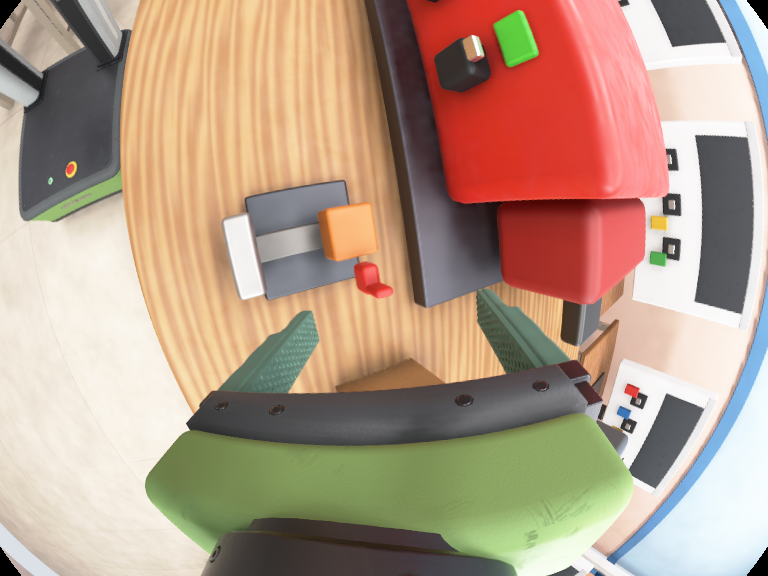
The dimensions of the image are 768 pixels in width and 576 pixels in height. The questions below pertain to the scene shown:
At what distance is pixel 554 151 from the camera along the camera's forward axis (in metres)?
0.17

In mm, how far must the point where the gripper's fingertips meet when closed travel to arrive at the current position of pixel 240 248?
127

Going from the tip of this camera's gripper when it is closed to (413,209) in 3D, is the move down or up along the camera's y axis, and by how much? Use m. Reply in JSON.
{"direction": "up", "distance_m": 0.108}

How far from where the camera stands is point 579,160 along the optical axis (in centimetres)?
15.2

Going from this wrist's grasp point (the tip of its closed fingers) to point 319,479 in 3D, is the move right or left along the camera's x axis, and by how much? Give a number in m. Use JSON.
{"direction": "left", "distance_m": 0.020}

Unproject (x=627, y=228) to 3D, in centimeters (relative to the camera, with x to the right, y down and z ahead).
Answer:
(29.2, -7.1, 24.0)

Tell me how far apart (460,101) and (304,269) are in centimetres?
24.0

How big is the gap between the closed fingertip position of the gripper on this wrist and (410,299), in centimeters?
17.6

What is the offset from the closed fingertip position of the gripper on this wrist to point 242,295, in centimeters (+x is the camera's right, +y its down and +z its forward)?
(-11.8, -1.4, 1.5)

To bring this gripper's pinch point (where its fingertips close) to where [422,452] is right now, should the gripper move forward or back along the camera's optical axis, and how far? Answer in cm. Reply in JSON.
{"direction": "back", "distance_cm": 13.6}

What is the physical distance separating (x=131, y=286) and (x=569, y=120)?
1.23 m

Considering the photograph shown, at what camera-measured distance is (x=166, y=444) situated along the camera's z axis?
861mm

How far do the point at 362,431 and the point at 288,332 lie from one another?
0.353ft

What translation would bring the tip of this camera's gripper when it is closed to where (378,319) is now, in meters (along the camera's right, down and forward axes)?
(-0.014, 0.019, 0.159)

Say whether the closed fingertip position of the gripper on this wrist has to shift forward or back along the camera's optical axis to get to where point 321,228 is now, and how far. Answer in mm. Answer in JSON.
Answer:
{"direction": "forward", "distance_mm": 73}

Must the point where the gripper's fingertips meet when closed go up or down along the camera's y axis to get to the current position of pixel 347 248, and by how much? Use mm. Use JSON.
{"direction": "up", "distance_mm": 54}

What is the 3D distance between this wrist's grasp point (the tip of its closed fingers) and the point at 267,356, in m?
0.09

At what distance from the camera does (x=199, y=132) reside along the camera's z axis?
212 mm

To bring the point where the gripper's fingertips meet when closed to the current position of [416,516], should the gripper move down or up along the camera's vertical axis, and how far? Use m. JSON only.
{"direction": "down", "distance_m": 0.018}

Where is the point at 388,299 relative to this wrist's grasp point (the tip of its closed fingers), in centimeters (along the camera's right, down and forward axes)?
(-0.2, -0.5, 15.9)
